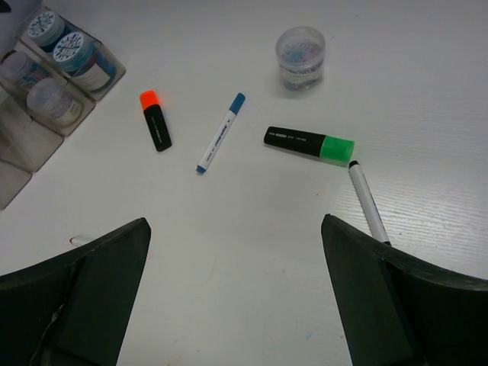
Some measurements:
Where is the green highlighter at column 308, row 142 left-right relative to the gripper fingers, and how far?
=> right 3.1 in
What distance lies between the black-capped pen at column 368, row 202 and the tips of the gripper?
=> approximately 8.3 in
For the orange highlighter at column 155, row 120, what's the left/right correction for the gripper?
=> left 4.8 in
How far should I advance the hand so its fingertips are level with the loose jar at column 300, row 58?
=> approximately 10.4 in
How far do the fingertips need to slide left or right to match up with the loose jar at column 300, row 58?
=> right 2.8 in
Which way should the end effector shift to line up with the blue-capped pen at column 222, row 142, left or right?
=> left
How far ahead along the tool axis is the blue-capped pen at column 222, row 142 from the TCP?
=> approximately 8.6 in
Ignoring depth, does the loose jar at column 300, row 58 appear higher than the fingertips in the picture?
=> yes
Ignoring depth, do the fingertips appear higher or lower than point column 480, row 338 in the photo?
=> higher
